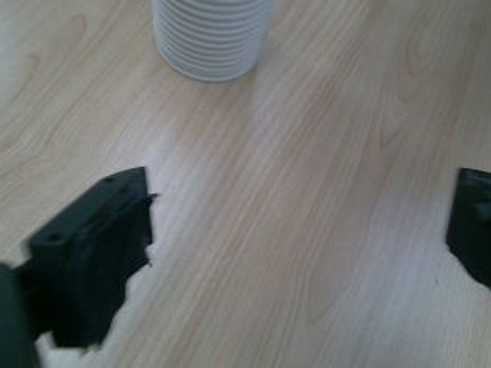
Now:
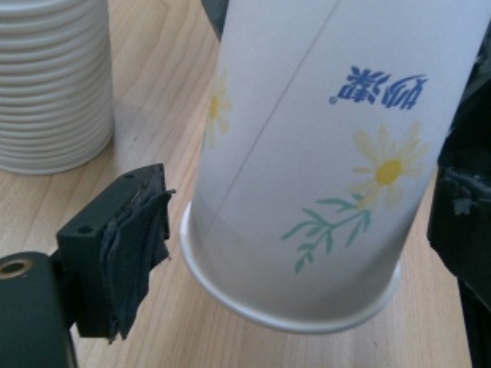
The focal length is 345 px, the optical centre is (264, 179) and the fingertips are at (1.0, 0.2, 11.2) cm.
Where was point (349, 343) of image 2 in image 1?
[413, 273]
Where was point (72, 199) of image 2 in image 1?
[218, 106]
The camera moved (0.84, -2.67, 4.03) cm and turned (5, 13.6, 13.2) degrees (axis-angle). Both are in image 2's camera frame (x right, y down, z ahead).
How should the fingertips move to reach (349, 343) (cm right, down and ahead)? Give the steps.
Match in image 1: (413, 273)
Lens distortion: small
With the camera's turn undone = (413, 273) rotated by (-5, -13.6, -13.2) degrees = (346, 272)
Disparity in y = 272 - 343 = -71 px
Pixels from centre = 272 - 179 = 93 px
Depth = (focal length × move down - pixels from centre × move ahead) / disparity = (345 × (-2.67) - 93 × 4.03) / (-71) = (-921.15 - 374.79) / (-71) = -1295.94 / (-71) = 18.3 cm
Right of the camera = (x - centre x) × depth / focal length = (349 - 264) × 18.3 / 345 = 4.5 cm
Down from the camera = (y - centre y) × depth / focal length = (343 - 179) × 18.3 / 345 = 8.7 cm
From the fingertips = (right, down, depth) - fingertips = (4.5, 8.7, 18.3) - (1.0, 0.2, 11.2) = (3.5, 8.5, 7.1) cm
Between the fingers? no
